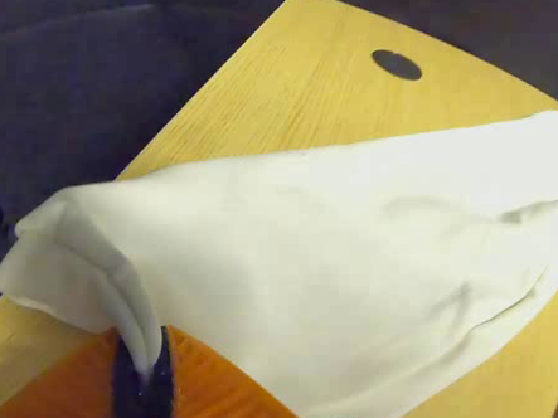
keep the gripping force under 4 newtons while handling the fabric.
Along the viewing direction, how far away is the spot at (66, 380), in inches? Number only. 3.7
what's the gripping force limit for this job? 4 newtons
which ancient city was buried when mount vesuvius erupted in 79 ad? pompeii
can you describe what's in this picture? an orange and dark gripper is pinching one end of a white cloth that's spread over a light wooden table.
Estimate the camera's range to the wooden counter at (299, 68). (Unit: inches) Number only. 13.2
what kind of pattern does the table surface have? it has a light wood grain with fine streaks running along it.
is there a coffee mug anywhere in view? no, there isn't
